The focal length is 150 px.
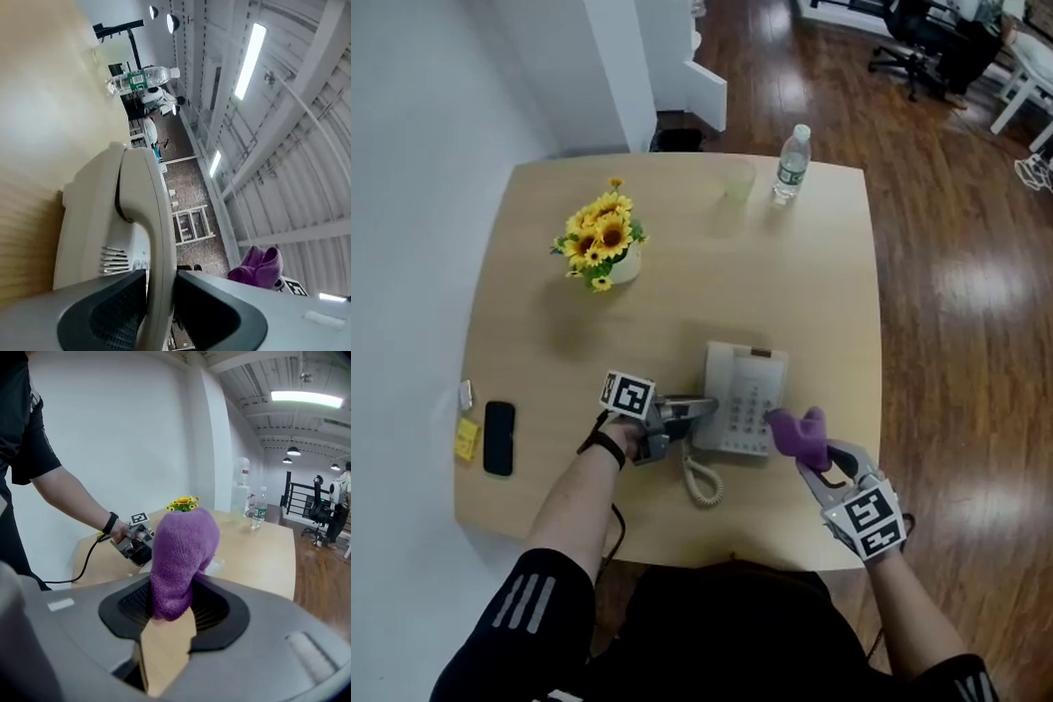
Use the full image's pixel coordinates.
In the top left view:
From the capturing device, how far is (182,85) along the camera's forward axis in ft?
18.340

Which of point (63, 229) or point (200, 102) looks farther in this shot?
point (200, 102)

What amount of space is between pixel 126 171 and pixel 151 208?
0.036 metres

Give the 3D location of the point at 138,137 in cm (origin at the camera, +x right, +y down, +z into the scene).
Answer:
(-74.7, -79.6, 304.9)

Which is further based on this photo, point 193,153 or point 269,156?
point 193,153

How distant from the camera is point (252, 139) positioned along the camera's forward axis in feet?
10.528

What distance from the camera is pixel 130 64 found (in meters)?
3.047

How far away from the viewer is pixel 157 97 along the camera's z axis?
8.293 feet

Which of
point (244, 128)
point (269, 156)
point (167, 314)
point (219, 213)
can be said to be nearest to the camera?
point (167, 314)

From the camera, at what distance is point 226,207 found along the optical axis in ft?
15.603

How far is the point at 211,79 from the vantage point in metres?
3.848

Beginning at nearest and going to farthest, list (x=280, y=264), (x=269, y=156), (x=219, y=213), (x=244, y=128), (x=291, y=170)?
(x=280, y=264), (x=291, y=170), (x=269, y=156), (x=244, y=128), (x=219, y=213)

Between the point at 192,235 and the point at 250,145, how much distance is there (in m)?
3.072

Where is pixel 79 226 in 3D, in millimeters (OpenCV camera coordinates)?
(-62, 31, 80)

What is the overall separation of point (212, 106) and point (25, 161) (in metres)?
4.958

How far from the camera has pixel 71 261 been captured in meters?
0.068

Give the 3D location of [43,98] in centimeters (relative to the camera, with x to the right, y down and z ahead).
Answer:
(-13.1, -8.6, 11.5)

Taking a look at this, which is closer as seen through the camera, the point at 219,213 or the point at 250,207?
the point at 250,207

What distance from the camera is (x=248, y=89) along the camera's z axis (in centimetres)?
284.0

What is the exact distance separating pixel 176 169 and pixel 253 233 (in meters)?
3.142

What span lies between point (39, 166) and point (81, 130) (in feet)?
0.386

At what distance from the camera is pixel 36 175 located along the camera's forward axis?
0.091m

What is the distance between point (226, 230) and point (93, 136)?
16.032 feet
